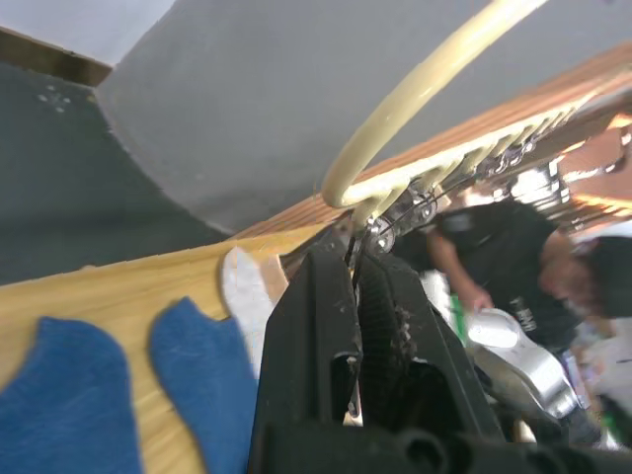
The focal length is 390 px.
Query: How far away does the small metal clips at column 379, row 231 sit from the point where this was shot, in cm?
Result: 9.6 centimetres
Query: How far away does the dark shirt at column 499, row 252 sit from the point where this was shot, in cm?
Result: 95.1 centimetres
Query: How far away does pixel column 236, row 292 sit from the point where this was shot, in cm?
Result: 37.5 centimetres
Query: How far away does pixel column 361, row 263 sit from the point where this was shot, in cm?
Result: 8.7 centimetres
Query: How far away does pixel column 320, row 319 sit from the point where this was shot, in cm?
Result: 6.6 centimetres
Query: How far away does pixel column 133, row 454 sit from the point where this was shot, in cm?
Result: 25.2 centimetres
